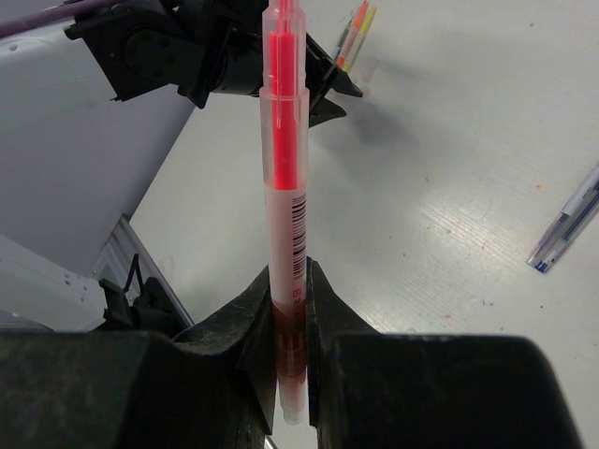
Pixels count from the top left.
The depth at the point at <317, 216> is 48.7 cm.
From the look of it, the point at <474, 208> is 37.6 cm from the camera.
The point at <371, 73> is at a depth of 49.4 cm.
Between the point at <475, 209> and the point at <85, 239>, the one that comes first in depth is the point at <475, 209>.
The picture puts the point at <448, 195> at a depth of 39.4 cm.
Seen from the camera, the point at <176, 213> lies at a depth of 66.9 cm.
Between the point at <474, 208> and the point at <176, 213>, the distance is 50.4 cm.
